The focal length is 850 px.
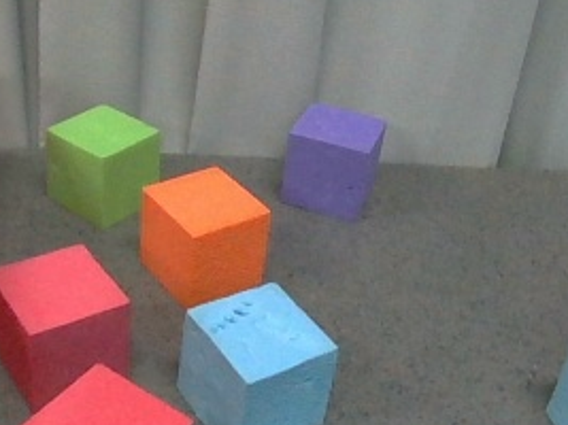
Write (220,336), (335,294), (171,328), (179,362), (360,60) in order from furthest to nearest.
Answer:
(360,60)
(335,294)
(171,328)
(179,362)
(220,336)

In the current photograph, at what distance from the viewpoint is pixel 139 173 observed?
0.615 m

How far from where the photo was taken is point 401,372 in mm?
527

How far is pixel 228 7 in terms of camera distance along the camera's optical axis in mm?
660

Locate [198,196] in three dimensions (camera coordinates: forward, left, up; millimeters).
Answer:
(547, 55, 10)

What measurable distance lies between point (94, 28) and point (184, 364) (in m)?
0.306

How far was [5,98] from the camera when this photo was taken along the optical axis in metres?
0.681

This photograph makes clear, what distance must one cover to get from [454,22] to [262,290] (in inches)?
12.45

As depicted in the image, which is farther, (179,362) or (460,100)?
(460,100)

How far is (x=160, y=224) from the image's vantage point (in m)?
0.540

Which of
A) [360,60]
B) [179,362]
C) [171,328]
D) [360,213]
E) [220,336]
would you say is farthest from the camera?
[360,60]

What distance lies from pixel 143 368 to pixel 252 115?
0.285 meters

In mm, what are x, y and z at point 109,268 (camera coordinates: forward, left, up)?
(572, 119, -39)

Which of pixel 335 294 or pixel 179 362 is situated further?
pixel 335 294

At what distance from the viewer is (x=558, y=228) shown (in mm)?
702

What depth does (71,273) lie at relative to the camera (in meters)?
0.466

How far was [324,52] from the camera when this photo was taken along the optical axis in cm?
71.3

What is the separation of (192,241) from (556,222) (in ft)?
1.103

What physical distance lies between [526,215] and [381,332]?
21.5 cm

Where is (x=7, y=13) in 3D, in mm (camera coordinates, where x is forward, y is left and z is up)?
(644, 216, 156)

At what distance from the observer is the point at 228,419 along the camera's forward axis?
0.441m

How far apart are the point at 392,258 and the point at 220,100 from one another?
19.6 centimetres

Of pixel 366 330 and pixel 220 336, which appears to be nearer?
pixel 220 336
